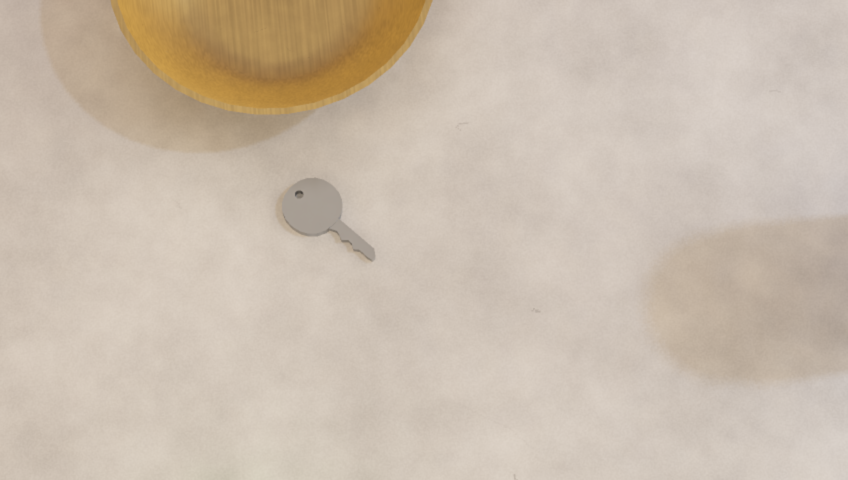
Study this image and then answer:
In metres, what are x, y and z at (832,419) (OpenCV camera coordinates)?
(0.175, 0.077, 1.023)

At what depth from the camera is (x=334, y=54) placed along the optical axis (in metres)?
1.08

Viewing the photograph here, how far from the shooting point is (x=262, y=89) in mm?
1070

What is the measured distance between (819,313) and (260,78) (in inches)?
10.63

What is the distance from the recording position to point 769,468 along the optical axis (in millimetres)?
1015

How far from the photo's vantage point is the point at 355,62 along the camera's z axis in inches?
42.20

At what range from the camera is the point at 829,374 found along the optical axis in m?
1.03

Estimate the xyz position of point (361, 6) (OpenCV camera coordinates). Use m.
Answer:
(-0.029, -0.107, 1.092)

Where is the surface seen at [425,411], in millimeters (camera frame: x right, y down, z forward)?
(1, 74, 1025)

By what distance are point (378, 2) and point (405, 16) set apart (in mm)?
24

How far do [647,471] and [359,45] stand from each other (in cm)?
23.3

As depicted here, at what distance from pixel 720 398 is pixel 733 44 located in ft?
0.56

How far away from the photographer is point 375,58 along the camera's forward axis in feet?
3.49

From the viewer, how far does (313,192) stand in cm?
105.9

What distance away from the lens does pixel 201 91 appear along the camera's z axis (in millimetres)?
1049

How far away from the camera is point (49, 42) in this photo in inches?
42.93

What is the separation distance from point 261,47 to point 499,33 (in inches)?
4.28

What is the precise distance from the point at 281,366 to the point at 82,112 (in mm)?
152
